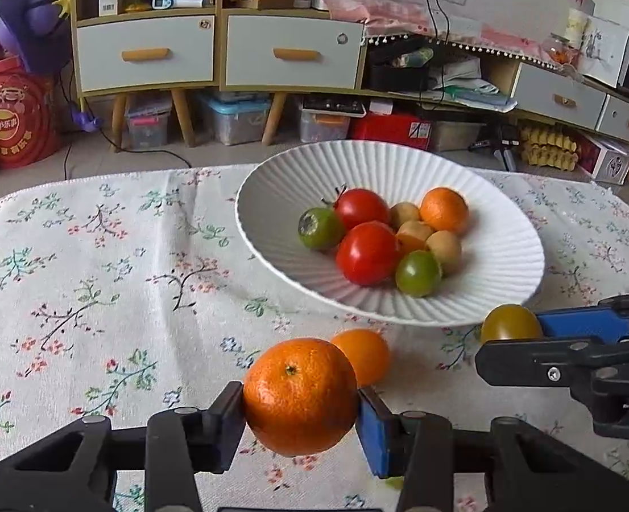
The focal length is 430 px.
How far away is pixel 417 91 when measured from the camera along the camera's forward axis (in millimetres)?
1174

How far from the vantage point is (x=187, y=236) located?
0.302 meters

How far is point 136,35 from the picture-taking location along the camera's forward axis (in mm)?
908

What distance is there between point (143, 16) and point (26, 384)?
100.9 centimetres

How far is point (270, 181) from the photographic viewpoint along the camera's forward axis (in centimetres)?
30.6

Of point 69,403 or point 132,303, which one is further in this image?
point 132,303

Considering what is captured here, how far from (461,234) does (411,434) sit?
0.770 feet

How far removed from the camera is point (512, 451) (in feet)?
0.248

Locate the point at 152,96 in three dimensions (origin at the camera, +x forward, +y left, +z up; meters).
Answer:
(1.094, 0.458, 0.466)

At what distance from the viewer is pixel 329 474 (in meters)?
0.176

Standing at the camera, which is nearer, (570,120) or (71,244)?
(71,244)

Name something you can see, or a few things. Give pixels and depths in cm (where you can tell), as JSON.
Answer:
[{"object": "drawer cabinet", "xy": [222, 54], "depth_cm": 100.7}, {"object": "red bin", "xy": [23, 117], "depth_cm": 97.1}, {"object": "floral cloth", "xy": [85, 294], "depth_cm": 24.7}, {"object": "orange mandarin", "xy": [299, 396], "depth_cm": 12.7}, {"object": "white ribbed plate", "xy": [500, 277], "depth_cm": 25.5}, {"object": "green fruit", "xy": [393, 483]}]

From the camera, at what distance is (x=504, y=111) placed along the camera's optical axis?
3.944ft

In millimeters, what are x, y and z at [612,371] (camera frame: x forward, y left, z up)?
(92, -83, -29)

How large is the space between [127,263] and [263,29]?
92.7cm

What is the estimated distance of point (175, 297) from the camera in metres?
0.250

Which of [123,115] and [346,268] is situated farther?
[123,115]

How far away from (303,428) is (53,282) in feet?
0.721
